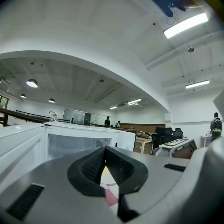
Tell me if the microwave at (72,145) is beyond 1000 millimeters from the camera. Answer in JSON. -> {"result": false}
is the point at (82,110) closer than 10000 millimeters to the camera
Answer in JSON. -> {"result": true}
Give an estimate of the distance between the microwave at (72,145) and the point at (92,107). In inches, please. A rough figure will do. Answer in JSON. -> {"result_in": 200}
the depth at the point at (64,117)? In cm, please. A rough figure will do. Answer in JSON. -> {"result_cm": 429}
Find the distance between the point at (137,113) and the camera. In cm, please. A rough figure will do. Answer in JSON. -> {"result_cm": 521}
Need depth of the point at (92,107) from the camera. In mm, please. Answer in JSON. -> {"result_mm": 5286}
